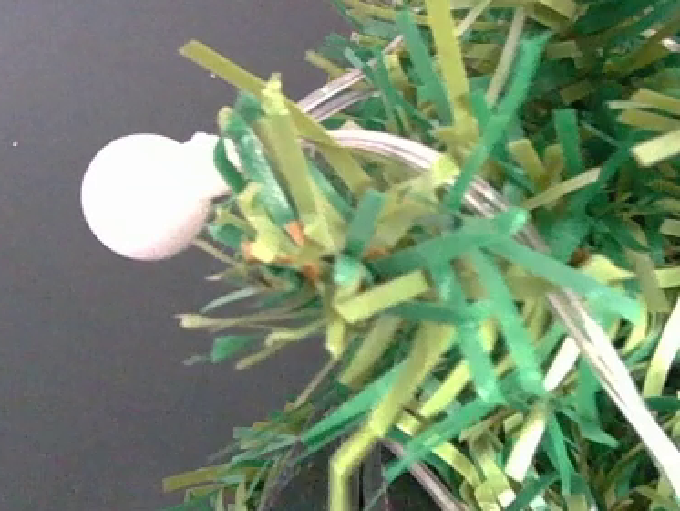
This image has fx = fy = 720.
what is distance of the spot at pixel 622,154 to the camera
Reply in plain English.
The spot at pixel 622,154 has a depth from the camera of 8.9 centimetres.
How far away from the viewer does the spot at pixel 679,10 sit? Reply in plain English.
In this image, the depth of the spot at pixel 679,10 is roughly 8.9 centimetres.
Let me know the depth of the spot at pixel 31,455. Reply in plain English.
The camera is separated from the spot at pixel 31,455 by 28.8 centimetres.
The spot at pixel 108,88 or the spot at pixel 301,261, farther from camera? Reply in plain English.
Of the spot at pixel 108,88 and the spot at pixel 301,261, the one sitting further away is the spot at pixel 108,88.
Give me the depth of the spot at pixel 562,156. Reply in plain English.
The spot at pixel 562,156 appears at a camera distance of 8.8 centimetres.
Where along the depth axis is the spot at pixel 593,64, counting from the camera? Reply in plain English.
By my estimate, the spot at pixel 593,64 is 9.3 centimetres from the camera.
